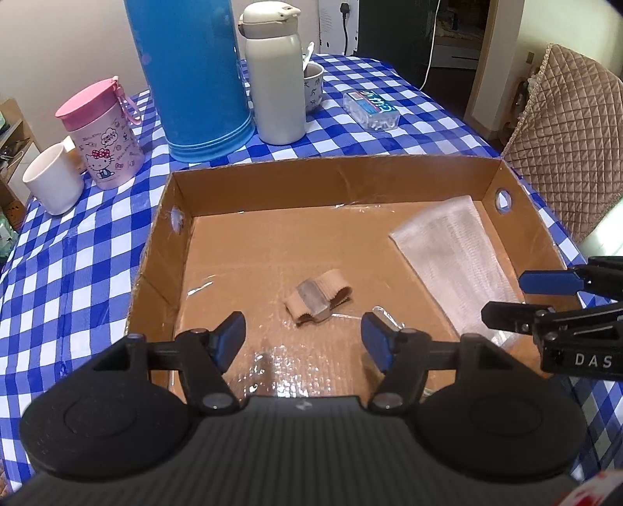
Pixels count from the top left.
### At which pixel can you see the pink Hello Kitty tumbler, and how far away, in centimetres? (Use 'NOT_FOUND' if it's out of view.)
(103, 134), 28.6cm

